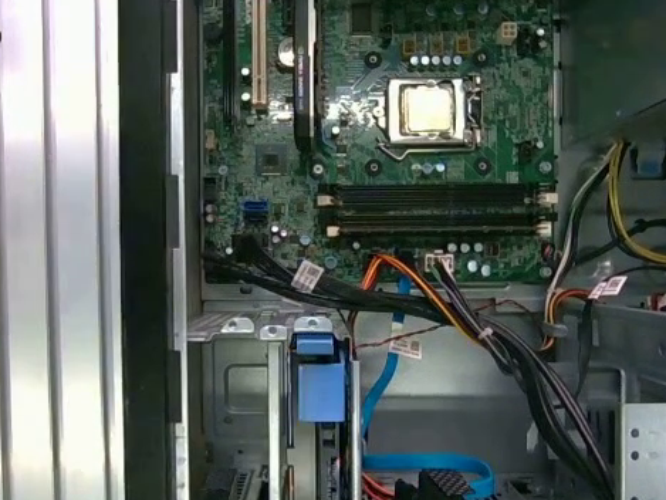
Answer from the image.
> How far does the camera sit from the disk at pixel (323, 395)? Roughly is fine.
Around 25 cm.
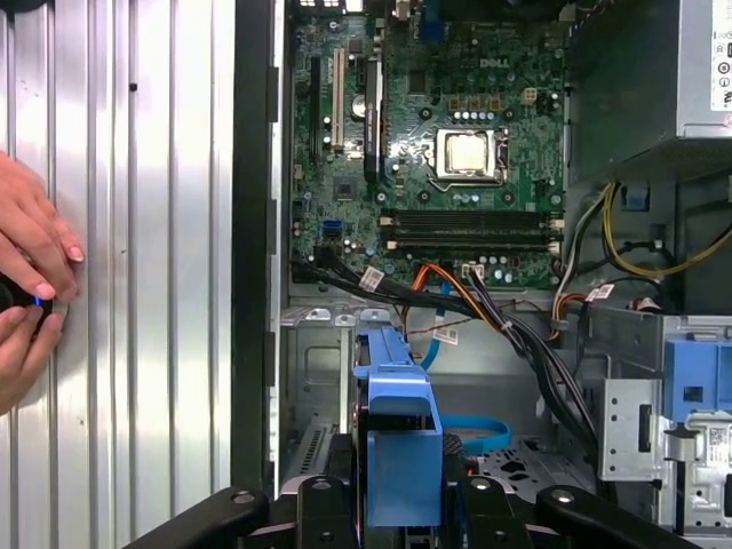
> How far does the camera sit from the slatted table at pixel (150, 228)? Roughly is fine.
Around 44 cm.
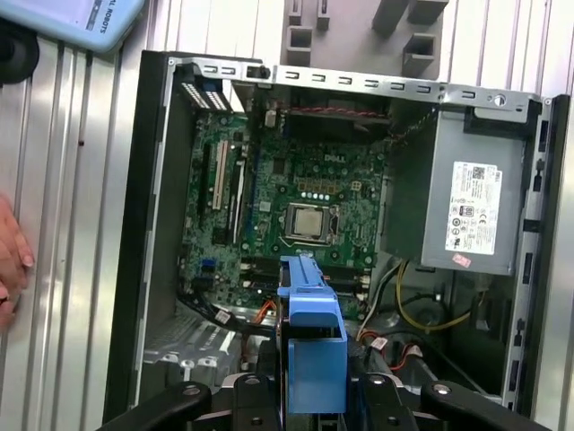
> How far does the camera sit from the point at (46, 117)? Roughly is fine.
Around 48 cm.
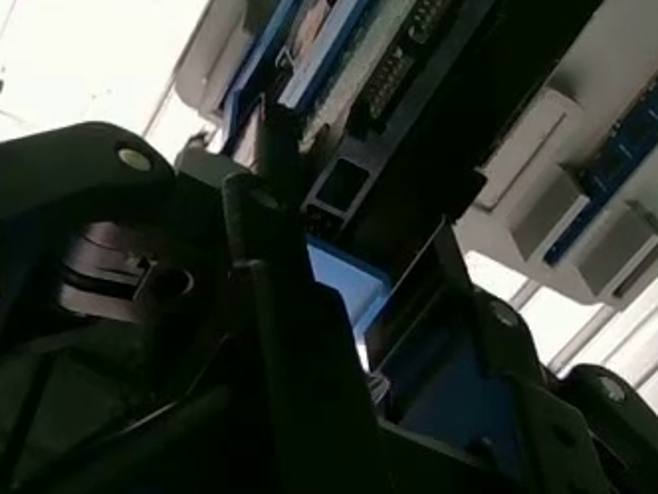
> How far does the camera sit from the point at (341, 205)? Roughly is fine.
Around 13 cm.
